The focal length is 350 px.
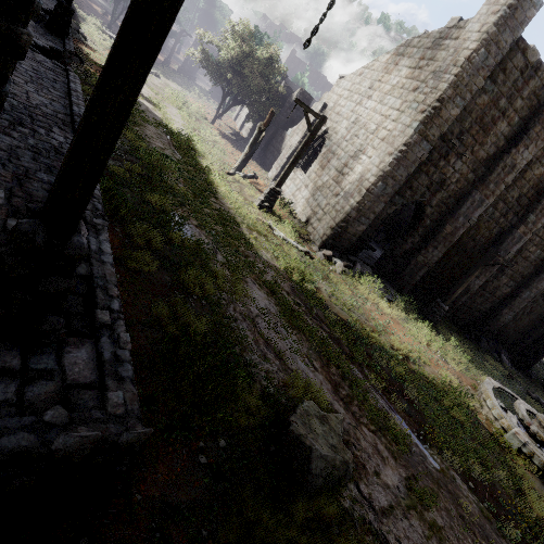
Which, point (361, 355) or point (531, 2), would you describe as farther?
point (531, 2)

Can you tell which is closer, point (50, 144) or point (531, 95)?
point (50, 144)

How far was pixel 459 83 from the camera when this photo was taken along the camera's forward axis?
489 inches

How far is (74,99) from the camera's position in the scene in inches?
381

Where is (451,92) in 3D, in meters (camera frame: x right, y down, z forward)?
(6.95, -6.95, 12.57)

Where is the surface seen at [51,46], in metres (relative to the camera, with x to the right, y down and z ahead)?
(-7.81, -8.08, 12.59)

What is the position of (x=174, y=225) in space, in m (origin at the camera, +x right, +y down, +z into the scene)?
(-2.54, -1.25, 9.33)

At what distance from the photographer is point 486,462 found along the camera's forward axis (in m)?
8.41

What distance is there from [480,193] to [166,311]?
1566cm

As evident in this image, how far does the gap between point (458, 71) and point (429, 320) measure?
11.2 metres

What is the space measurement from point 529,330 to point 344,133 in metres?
19.8

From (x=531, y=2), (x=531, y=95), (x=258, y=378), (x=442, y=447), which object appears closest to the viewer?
(x=258, y=378)

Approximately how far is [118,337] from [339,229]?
12.2 meters

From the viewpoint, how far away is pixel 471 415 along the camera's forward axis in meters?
10.4

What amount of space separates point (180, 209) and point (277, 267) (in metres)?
3.39

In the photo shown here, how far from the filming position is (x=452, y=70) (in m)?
12.4

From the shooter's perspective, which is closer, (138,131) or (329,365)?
(329,365)

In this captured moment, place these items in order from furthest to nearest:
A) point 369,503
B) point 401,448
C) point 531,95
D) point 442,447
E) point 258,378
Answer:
1. point 531,95
2. point 442,447
3. point 401,448
4. point 258,378
5. point 369,503

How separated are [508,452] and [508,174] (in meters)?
12.0

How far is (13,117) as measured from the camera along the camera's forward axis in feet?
23.7

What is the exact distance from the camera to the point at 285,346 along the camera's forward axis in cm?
761

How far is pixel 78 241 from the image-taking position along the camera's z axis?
3451mm

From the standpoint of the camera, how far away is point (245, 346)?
6924mm
